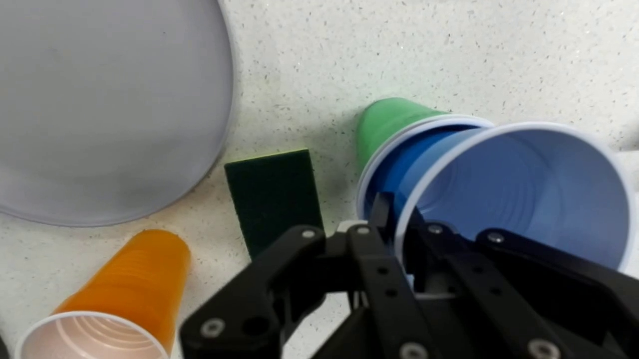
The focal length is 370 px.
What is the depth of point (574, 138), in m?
0.142
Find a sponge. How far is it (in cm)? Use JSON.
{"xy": [271, 180], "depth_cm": 30.2}
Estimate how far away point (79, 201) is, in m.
0.312
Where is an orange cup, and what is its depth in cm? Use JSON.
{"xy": [136, 327], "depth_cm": 22.5}
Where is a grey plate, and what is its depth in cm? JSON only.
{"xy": [116, 65], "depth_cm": 27.1}
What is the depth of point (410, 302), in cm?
8.5
